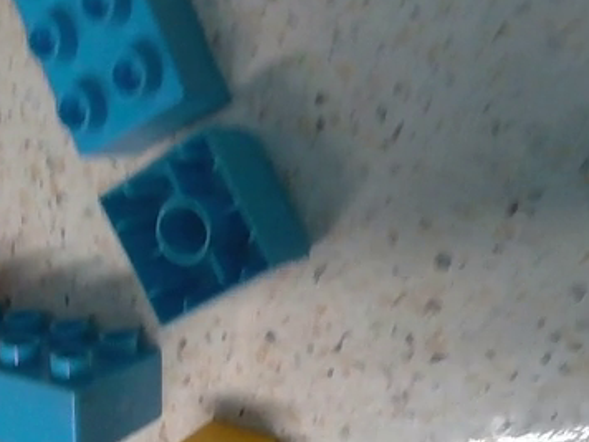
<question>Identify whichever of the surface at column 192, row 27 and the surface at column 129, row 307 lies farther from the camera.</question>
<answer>the surface at column 129, row 307</answer>
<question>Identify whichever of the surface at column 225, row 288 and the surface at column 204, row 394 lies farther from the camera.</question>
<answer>the surface at column 204, row 394</answer>
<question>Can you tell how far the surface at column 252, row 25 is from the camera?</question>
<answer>0.150 meters</answer>
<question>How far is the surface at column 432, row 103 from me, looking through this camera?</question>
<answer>0.135 meters</answer>
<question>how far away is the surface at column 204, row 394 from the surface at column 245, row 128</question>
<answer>0.069 meters</answer>
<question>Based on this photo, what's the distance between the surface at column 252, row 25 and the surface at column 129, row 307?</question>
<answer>0.078 meters</answer>
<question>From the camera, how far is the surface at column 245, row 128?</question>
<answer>0.153 meters</answer>
